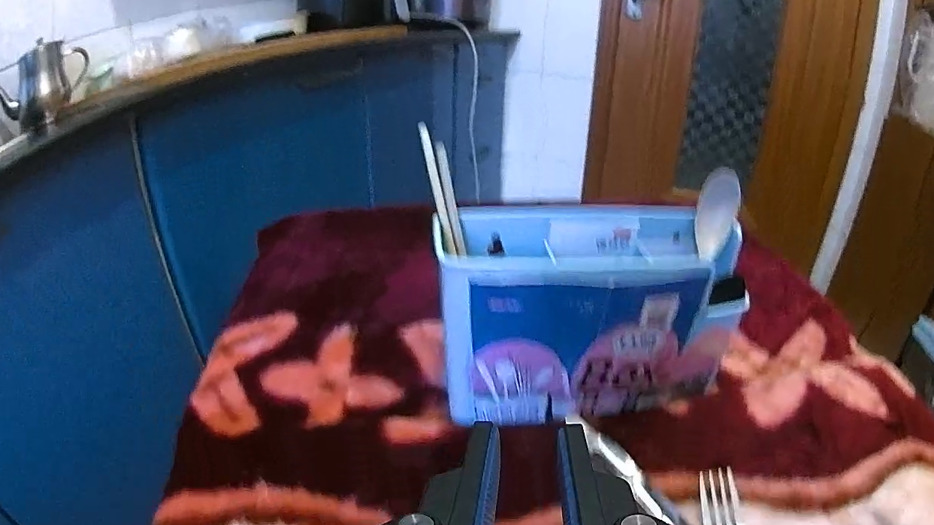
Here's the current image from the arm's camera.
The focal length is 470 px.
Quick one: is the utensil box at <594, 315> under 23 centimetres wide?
Yes
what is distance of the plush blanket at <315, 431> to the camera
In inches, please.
It's roughly 10.1 inches from the lens.
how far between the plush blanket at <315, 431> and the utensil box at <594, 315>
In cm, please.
Straight line: 18.0 centimetres.
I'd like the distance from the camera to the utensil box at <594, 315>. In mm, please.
The depth is 226 millimetres.
